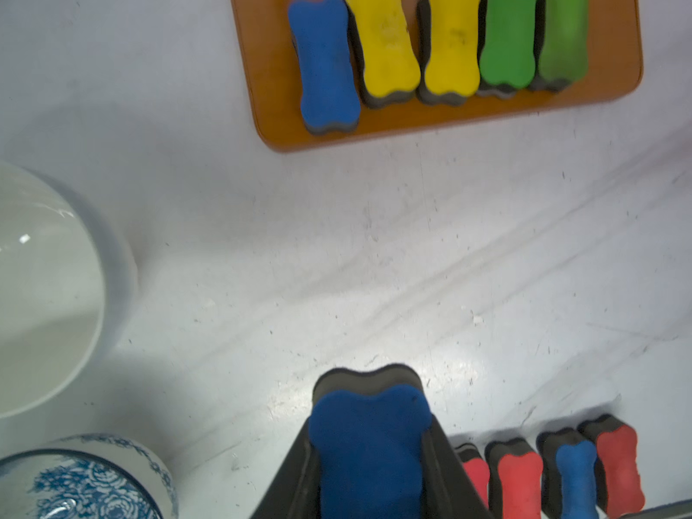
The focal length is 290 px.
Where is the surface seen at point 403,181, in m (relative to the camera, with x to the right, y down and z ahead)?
(0.043, -0.054, 0.212)

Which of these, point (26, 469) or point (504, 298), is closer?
point (26, 469)

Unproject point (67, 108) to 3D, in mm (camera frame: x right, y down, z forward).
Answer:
(-178, -91, 200)

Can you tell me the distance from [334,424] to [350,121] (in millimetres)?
160

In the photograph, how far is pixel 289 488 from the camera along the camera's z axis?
0.211ft

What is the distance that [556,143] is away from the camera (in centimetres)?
21.6

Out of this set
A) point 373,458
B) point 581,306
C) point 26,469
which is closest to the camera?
point 373,458

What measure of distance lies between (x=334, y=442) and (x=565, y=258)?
23.7 centimetres

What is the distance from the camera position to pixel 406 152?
0.692 ft

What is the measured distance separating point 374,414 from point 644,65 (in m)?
0.322

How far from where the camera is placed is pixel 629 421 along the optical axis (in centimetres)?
23.7

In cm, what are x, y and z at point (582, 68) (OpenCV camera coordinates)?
(15.6, -11.8, 18.2)

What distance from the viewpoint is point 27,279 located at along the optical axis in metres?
0.207

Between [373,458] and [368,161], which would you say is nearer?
[373,458]

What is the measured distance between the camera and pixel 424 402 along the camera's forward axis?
7.8cm

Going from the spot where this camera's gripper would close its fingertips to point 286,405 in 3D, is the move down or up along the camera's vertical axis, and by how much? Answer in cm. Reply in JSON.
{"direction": "down", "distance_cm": 5.2}

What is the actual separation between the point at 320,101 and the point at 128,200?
14.3cm

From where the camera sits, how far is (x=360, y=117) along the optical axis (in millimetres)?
201

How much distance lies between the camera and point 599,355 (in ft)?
0.757

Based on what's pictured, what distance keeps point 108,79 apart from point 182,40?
5.3 centimetres

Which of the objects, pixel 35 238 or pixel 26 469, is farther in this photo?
pixel 35 238

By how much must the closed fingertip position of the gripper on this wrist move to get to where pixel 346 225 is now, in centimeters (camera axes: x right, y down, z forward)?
(-0.5, -7.4, 11.8)

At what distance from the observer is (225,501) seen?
225 mm

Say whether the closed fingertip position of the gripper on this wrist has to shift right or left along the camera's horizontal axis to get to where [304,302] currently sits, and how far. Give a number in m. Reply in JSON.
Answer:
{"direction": "left", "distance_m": 0.036}

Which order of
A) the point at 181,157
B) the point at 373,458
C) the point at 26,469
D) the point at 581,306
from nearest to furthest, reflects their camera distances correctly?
the point at 373,458
the point at 26,469
the point at 181,157
the point at 581,306

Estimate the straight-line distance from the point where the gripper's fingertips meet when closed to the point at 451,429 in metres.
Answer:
0.173

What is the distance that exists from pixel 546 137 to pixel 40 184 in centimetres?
30.8
